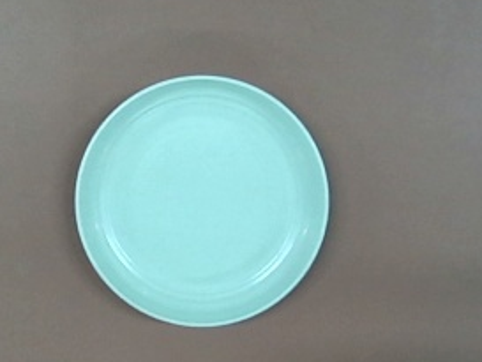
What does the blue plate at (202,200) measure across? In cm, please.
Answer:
approx. 19.7 centimetres
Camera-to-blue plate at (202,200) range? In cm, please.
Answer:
approx. 55.2 centimetres
